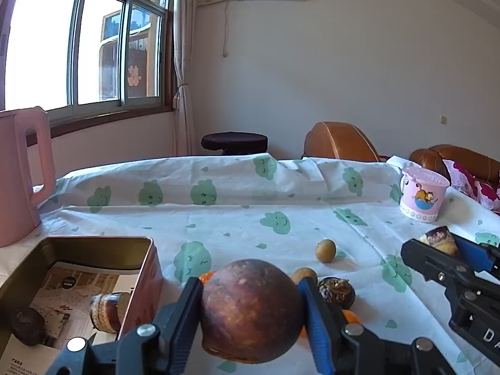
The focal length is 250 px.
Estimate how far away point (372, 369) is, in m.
0.056
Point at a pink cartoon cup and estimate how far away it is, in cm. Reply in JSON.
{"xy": [422, 186], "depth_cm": 35.5}
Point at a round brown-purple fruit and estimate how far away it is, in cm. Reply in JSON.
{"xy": [252, 305], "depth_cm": 8.9}
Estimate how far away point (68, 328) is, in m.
0.159
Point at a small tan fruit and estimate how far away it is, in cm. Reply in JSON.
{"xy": [325, 251], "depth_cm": 27.0}
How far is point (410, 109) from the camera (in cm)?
203.2
